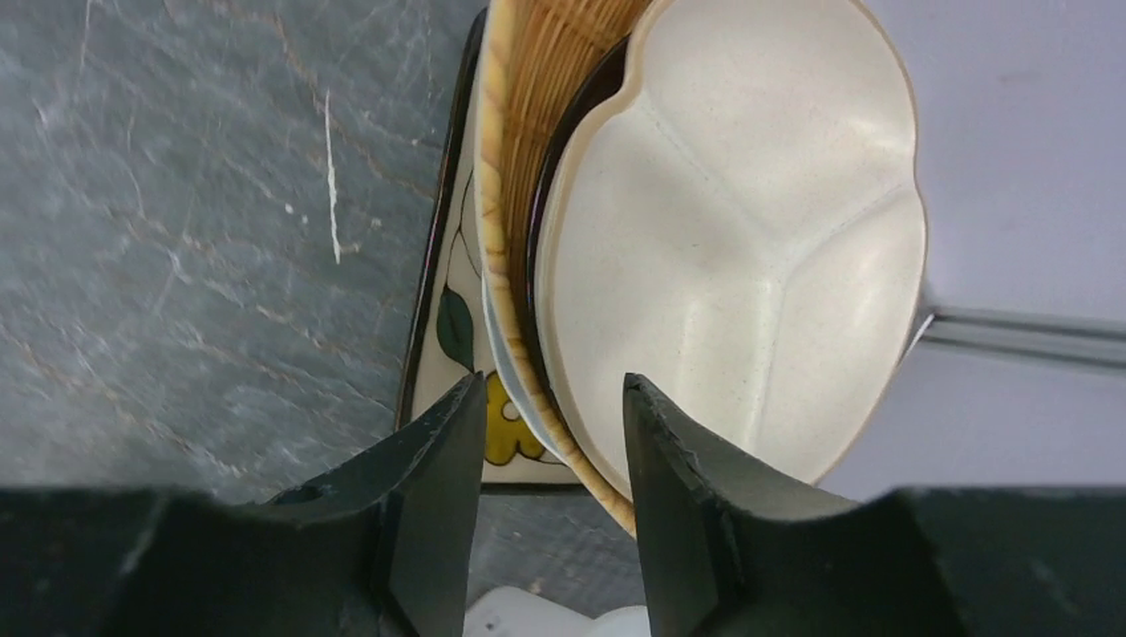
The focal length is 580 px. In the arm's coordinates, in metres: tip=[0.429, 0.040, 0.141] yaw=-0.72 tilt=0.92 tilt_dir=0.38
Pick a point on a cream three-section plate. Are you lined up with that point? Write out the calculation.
Cream three-section plate: pixel (733, 252)
Spot straight below the gripper: (422, 338)
Gap right in the picture ~ 0.105 m
Gap up in the picture ~ 0.036 m
Picture right, in the arm's axes = (cos(yaw), sin(yaw)) = (cos(-0.72), sin(-0.72)) = (0.752, -0.659)
Picture up, in the arm's axes = (-sin(yaw), cos(yaw)) = (0.659, 0.752)
Move = gap right * picture right + gap up * picture up = 0.105 * (0.752, -0.659) + 0.036 * (0.659, 0.752) = (0.103, -0.042) m
Target = tip + move = (0.429, 0.040) + (0.103, -0.042) = (0.532, -0.002) m
Length of the move = sqrt(0.103**2 + (-0.042)**2) = 0.111 m
Lined up (within 0.02 m)? 0.111 >= 0.02, so no
